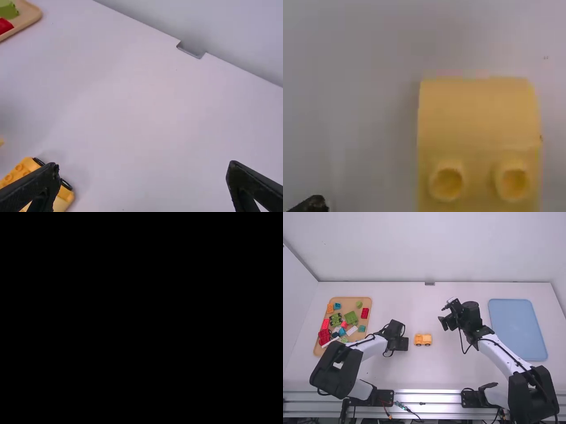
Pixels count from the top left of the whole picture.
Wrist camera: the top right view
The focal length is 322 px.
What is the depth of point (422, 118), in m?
0.075
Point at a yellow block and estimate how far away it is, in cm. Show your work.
Position in the image: (478, 169)
Opposite edges: (417, 169), (541, 169)
Span in the image = 541 - 417 = 124 px
True span ≈ 2.9 cm
Distance from the camera = focal length · true span / span in the image = 322 · 2.9 / 124 = 7.5 cm
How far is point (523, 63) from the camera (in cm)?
9.7
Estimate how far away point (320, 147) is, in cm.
9.7
